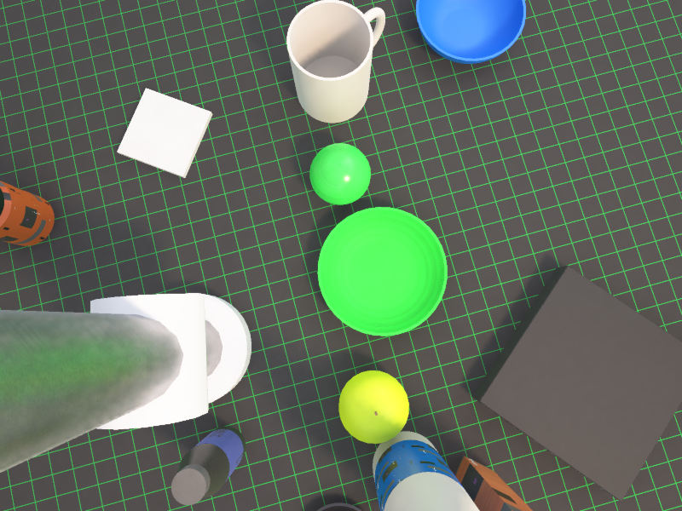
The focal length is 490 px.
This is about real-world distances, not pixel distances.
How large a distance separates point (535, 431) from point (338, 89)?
0.417 m

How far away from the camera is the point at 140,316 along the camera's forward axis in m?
0.381

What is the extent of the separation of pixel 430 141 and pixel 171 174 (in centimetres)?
31.6

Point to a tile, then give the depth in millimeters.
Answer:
[164, 133], 596 millimeters

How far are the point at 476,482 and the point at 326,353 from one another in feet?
0.669

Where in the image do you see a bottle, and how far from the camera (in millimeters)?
[208, 465], 447 millimeters

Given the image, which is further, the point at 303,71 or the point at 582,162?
the point at 582,162

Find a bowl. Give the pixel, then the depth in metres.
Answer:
(382,271), 0.576 metres

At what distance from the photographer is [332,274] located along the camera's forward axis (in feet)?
1.859

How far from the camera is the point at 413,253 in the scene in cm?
57.7

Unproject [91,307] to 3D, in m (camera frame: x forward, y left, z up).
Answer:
(0.410, 0.207, -0.044)

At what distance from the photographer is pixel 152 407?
0.382 m

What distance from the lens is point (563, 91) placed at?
1.993ft

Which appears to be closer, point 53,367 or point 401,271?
point 53,367

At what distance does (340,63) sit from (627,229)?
0.398 meters

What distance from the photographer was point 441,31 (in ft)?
2.016

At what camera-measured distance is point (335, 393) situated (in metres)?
0.563

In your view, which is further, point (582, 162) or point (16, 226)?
point (582, 162)

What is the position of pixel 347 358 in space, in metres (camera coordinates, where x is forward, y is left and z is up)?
(0.568, -0.007, -0.119)

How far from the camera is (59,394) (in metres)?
0.217

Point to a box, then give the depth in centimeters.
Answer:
(587,381), 53.1 centimeters
